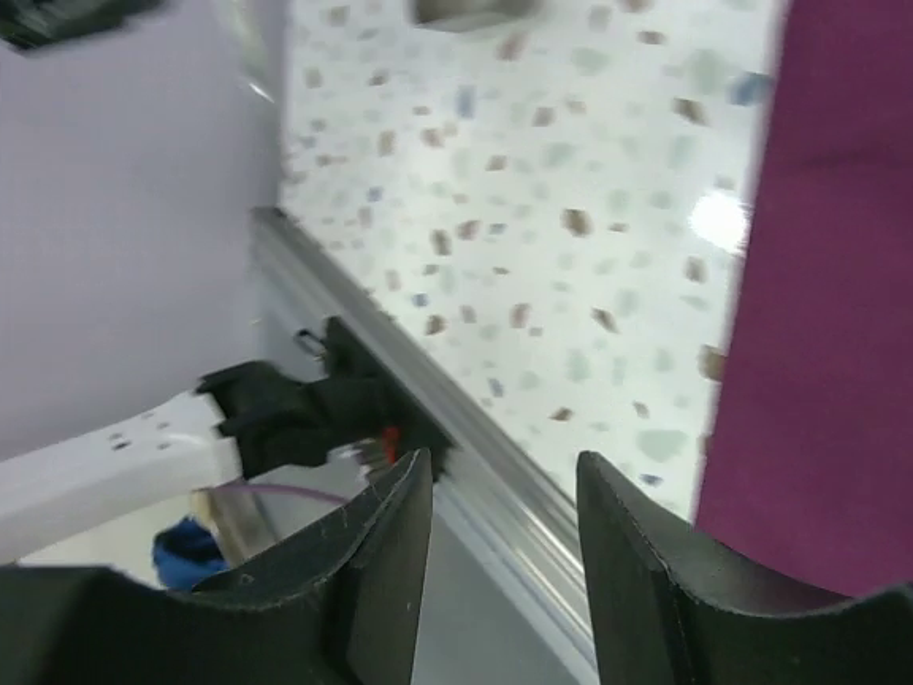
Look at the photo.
(1) Please estimate the fingertips' distance from the cloth @ (853,476). A rough figure will do.
Solution: Around 198 mm
